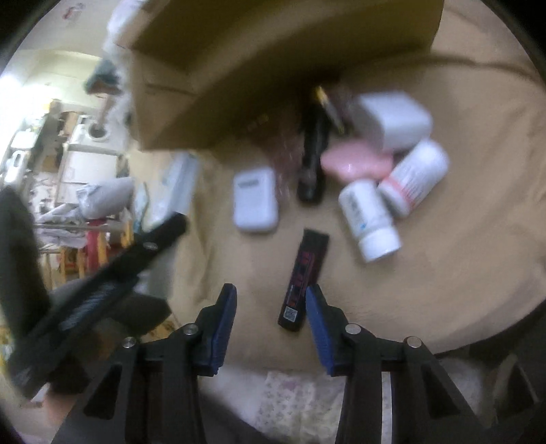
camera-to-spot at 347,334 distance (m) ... 0.072
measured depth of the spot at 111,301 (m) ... 0.070
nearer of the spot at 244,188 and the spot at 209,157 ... spot at 244,188
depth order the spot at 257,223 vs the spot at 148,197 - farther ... spot at 148,197
